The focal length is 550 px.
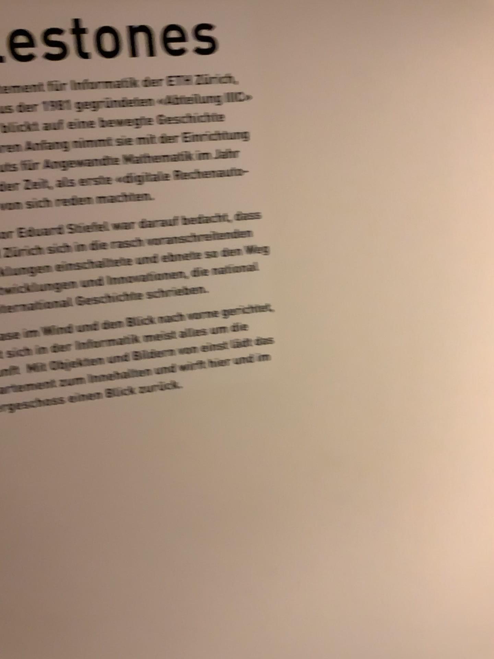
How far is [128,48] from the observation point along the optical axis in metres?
0.97

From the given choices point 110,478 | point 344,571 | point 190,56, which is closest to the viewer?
point 190,56

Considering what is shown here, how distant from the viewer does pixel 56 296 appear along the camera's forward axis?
1005 millimetres

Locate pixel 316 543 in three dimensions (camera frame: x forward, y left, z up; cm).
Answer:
(115, -15, -46)

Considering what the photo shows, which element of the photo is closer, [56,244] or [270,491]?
[56,244]

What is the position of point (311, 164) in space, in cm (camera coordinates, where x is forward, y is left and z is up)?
(105, -13, 30)

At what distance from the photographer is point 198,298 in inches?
41.2

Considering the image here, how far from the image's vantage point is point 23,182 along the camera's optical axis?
0.97 metres

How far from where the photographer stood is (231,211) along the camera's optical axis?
1039 mm

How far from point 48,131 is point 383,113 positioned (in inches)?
24.5

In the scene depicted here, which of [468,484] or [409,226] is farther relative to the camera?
[468,484]

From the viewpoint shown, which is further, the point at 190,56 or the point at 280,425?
the point at 280,425

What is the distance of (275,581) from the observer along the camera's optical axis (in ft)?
3.76

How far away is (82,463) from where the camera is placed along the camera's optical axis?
1050mm

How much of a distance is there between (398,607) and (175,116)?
111cm

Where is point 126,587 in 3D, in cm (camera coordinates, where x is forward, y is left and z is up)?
(110, 24, -53)

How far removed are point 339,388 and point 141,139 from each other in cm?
61

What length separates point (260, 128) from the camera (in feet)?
3.37

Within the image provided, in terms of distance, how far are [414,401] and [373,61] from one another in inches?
26.6

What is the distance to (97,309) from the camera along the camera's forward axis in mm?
1020

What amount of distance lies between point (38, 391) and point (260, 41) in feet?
2.49

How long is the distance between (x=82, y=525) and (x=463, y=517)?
0.80 metres

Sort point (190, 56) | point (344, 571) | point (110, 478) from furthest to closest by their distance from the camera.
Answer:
point (344, 571) → point (110, 478) → point (190, 56)
